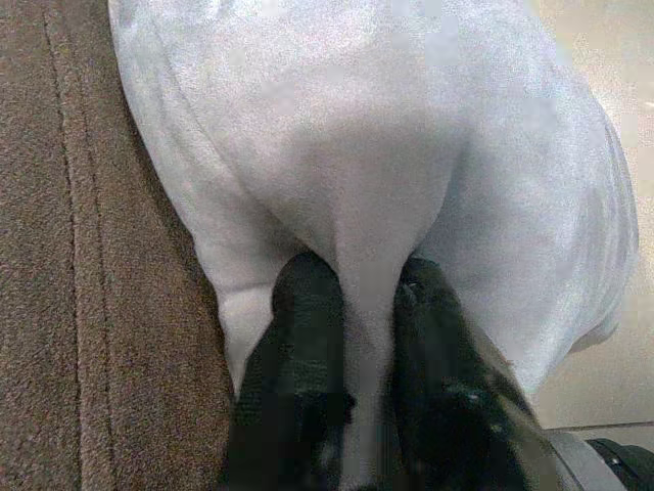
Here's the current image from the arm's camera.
What depth would a depth sensor at the camera report for the point at (154, 44)? Answer in cm.
Answer: approximately 10.7 centimetres
Which is the far one, the point at (127, 345) or the point at (268, 190)?
Answer: the point at (127, 345)
Taking 6 centimetres as the threshold, is the point at (520, 268) beyond it from the camera?
Answer: yes
Need depth of the point at (254, 37) from the camera. Answer in cm.
Answer: approximately 8.9 centimetres
